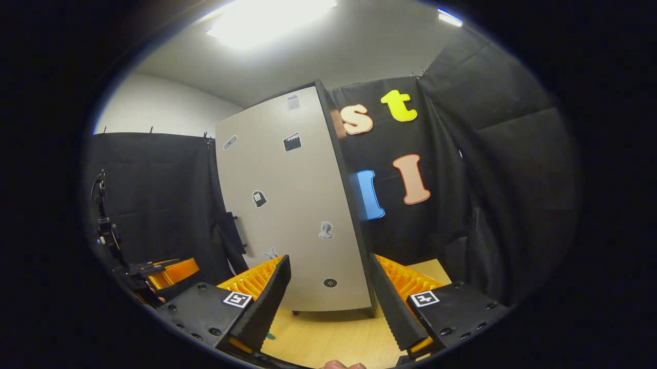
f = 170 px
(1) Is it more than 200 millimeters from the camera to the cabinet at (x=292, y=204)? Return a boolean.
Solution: true
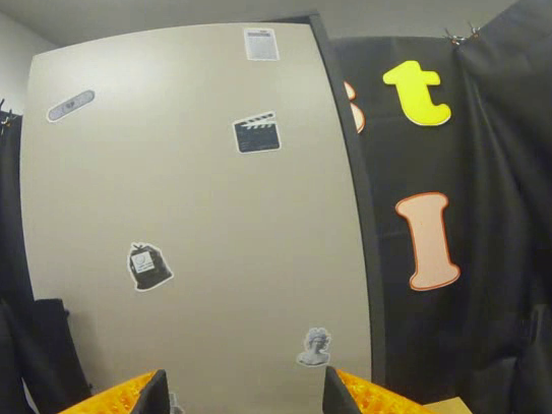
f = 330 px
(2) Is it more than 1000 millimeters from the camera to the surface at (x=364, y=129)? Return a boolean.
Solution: false
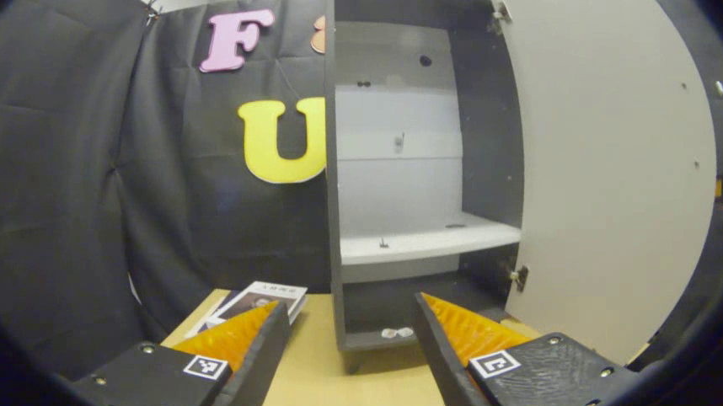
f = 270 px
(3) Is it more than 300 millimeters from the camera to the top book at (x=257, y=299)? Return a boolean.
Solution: true
